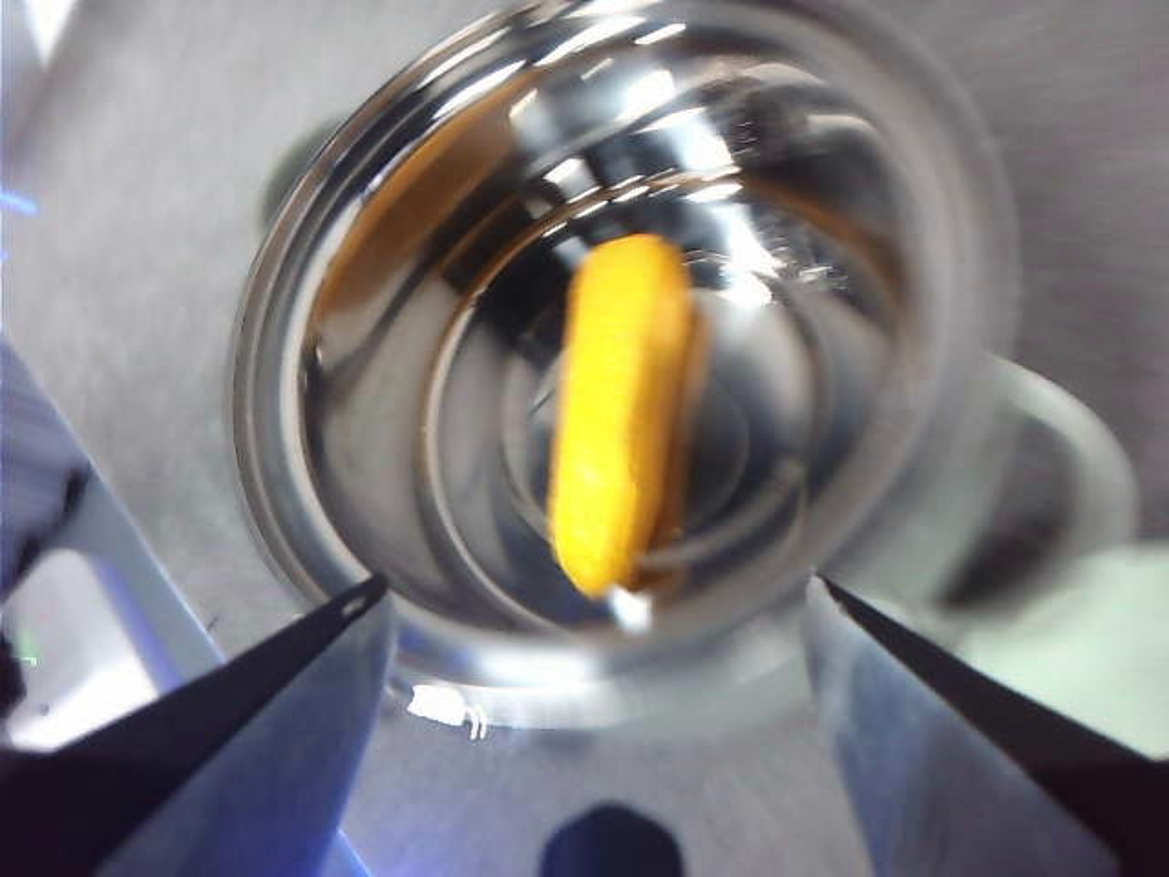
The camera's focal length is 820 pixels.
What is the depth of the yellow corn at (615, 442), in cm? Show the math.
True size ≈ 13.1 cm
Edge pixels: (598, 595), (640, 234)
Size in the image = √((640 − 598)² + (595 − 234)²) = 363 px
Distance = focal length × true size ÷ size in the image = 820 × 13.1 ÷ 363 = 29.6 cm
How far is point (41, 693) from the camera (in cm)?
43.2
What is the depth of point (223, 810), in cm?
8.0
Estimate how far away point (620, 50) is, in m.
0.290
